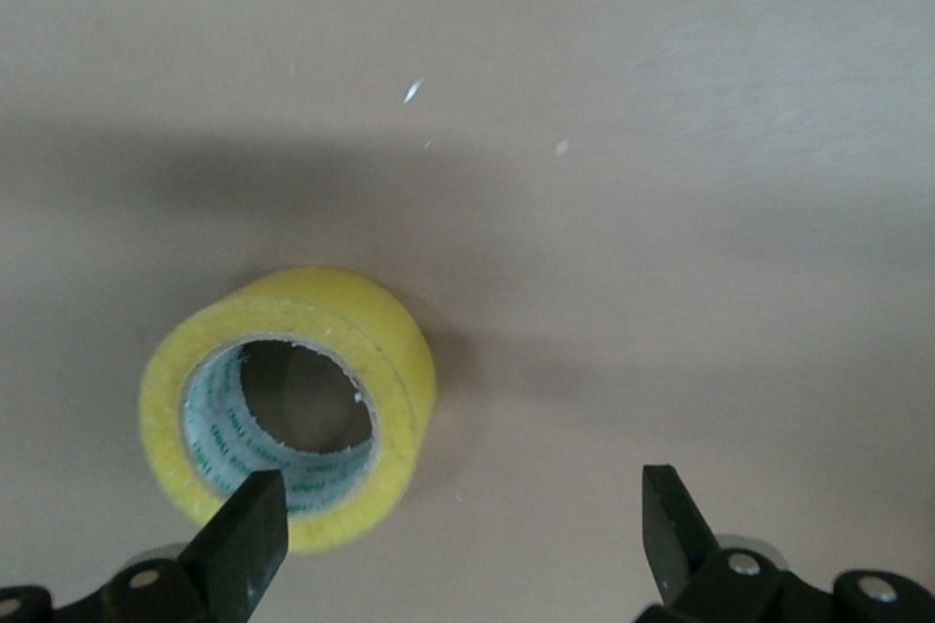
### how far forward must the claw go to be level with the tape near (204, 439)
approximately 0.084 m

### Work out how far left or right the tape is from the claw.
left 0.113 m

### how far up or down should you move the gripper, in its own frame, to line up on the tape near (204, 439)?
down 0.025 m

